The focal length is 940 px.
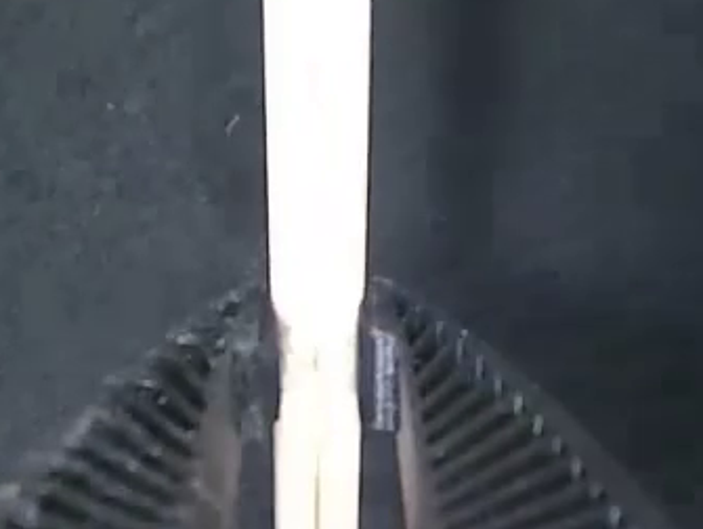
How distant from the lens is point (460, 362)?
11.6 cm

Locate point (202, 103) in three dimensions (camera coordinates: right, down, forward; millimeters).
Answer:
(-24, -25, 150)

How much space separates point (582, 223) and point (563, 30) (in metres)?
0.034

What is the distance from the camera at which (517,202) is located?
0.521 ft

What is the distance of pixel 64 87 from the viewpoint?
149mm

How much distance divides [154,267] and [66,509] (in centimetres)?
7.0

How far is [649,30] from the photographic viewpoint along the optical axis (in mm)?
148

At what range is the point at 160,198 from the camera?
6.15 inches

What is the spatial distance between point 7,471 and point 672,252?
0.402 feet

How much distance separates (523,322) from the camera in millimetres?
167

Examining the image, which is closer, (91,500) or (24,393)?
(91,500)

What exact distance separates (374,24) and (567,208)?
4.6 cm

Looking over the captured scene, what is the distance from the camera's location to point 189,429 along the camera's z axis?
107mm

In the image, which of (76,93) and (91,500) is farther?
(76,93)

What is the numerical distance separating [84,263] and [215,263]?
0.069ft

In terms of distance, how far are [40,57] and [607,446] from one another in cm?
12.0

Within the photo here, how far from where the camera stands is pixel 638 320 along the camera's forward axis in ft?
0.551

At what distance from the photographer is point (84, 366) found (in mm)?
167

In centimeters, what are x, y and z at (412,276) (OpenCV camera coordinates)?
(1.1, 0.2, 16.3)

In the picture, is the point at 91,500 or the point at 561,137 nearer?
the point at 91,500

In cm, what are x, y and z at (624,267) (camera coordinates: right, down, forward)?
(4.8, 0.1, 16.4)
